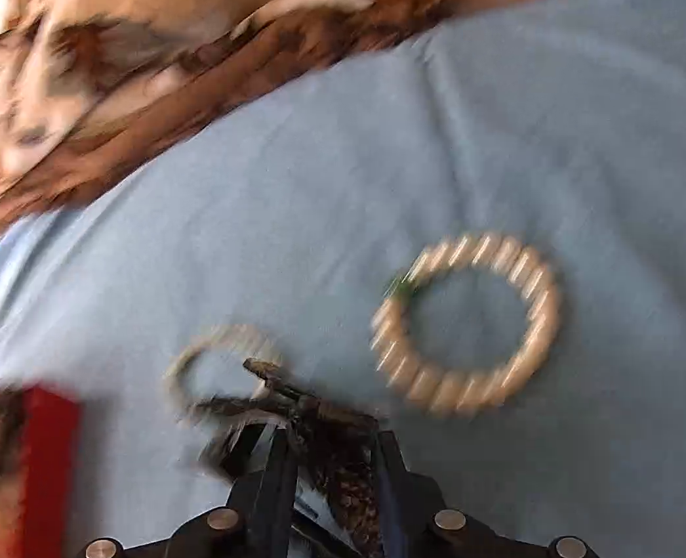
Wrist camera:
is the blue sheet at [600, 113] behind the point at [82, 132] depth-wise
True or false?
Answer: false
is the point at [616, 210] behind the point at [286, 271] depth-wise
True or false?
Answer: false
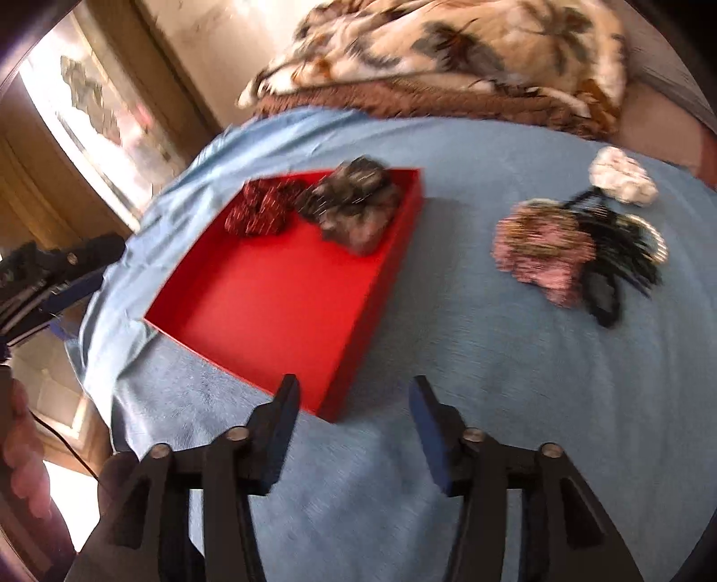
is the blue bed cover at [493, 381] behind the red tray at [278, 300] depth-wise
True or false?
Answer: false
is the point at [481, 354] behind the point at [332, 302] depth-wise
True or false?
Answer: false
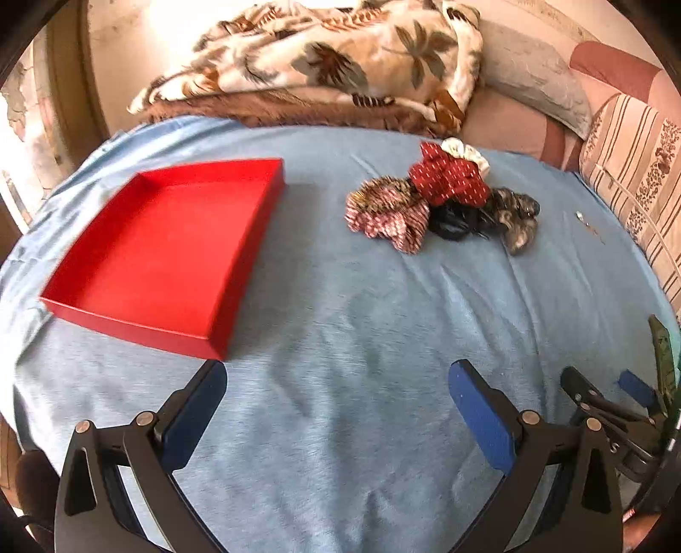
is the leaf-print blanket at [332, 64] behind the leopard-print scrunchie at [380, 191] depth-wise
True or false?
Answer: true
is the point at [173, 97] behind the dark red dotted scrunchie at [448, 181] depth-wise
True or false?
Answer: true
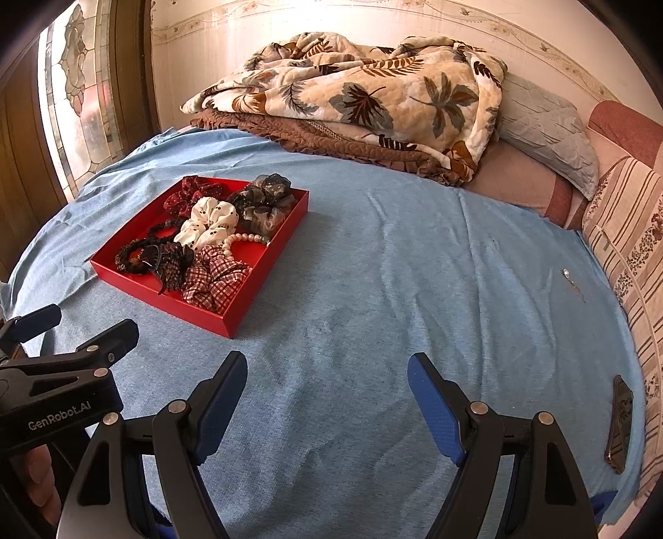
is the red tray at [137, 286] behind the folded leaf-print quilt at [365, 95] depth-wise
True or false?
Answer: false
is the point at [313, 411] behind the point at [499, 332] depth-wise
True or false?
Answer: false
